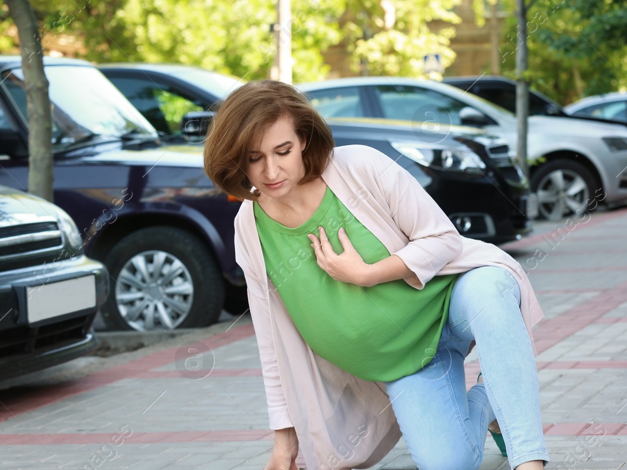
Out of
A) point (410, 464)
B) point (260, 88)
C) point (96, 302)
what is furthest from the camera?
point (96, 302)

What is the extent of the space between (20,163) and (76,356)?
6.83ft

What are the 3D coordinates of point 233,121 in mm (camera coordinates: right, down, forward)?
(-246, -351, 3571)

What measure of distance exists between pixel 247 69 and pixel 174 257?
17211 millimetres

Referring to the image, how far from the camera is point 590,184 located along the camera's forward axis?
567 inches

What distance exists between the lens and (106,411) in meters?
5.68

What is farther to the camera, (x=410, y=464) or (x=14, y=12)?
(x=14, y=12)

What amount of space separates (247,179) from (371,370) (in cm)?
76

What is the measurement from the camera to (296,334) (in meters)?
3.93

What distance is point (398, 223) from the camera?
3.74 metres

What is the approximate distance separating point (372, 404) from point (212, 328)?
3771 millimetres

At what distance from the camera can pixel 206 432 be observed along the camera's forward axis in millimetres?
5104

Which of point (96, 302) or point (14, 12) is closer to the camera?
point (96, 302)

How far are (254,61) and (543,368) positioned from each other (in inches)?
770

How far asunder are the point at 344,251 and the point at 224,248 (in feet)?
12.7

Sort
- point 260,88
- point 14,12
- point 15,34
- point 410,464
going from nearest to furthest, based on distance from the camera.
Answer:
point 260,88 < point 410,464 < point 14,12 < point 15,34

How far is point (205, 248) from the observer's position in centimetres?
763

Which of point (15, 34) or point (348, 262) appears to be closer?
point (348, 262)

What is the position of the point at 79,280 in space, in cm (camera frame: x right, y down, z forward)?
(-120, 23, 595)

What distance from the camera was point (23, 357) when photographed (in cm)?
564

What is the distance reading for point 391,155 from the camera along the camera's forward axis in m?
8.56

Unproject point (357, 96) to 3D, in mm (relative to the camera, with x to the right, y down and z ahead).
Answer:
(473, -1480, 12361)

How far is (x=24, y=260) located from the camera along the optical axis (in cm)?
572
